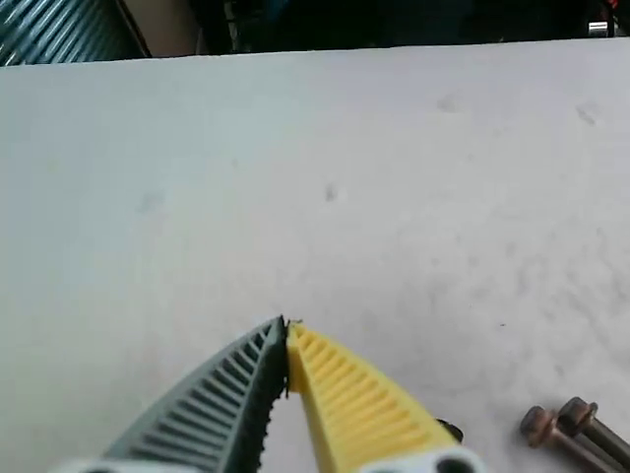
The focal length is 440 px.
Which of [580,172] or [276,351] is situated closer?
[276,351]

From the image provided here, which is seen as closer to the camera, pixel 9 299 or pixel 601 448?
pixel 601 448

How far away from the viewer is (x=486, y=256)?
26.9cm

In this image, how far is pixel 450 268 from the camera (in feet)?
0.872

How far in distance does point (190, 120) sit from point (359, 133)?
0.147m

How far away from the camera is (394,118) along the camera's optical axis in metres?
0.353

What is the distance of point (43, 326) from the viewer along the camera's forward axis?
274mm

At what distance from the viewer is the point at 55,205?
33.7 cm

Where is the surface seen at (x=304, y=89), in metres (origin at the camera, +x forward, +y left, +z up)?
(0.390, 0.010, 0.131)

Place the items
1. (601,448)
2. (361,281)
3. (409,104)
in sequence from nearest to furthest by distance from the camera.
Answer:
(601,448) < (361,281) < (409,104)

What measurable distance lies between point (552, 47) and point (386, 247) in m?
0.253

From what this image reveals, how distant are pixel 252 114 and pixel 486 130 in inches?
7.40

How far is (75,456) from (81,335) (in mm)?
70

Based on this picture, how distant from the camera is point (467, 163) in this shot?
315mm

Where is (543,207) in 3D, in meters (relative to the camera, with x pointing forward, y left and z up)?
(0.285, -0.145, 0.020)

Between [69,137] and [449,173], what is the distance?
320mm

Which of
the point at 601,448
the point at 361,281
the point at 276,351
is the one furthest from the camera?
the point at 361,281

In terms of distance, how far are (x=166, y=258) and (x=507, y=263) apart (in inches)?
8.43

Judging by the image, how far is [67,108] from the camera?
0.414 metres

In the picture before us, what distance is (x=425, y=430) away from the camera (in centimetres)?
8.4

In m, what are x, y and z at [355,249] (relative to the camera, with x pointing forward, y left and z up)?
(0.281, -0.025, -0.007)

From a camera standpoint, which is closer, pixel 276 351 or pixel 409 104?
pixel 276 351

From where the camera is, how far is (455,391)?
22.5cm
